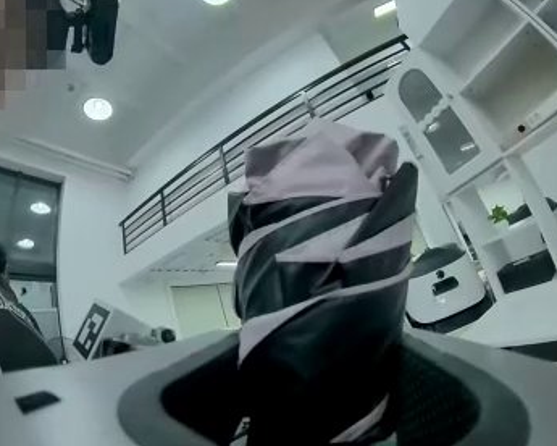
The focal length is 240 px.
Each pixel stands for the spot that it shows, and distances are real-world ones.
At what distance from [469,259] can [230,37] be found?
4284mm

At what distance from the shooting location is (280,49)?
360.8 cm

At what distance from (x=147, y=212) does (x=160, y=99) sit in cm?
198.8

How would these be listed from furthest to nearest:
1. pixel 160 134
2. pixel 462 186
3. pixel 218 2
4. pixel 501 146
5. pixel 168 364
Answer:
pixel 160 134 > pixel 218 2 > pixel 462 186 > pixel 501 146 > pixel 168 364

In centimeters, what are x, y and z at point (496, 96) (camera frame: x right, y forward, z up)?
(93.6, 72.6, 56.0)

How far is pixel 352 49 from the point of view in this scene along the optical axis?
3768 millimetres

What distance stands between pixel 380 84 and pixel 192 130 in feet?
10.474

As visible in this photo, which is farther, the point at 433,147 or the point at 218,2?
the point at 218,2

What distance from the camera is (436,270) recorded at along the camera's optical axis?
126.2 cm

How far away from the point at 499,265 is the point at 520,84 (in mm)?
792

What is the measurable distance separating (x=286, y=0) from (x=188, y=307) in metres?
5.968

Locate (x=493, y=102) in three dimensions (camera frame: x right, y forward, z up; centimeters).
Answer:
(93.5, 75.0, 53.7)

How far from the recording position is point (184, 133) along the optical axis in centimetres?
424.9

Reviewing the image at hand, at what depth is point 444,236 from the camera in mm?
1875

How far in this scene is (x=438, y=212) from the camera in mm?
1934

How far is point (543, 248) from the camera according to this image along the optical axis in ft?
3.099

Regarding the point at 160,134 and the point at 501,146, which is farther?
the point at 160,134

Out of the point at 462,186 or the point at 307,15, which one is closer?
the point at 462,186

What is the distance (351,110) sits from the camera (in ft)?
8.797

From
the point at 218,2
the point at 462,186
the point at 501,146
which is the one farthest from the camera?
the point at 218,2

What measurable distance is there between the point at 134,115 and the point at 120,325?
495.8cm

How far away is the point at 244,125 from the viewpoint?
3451 mm

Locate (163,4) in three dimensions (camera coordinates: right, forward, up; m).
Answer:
(-1.766, 2.642, 3.044)
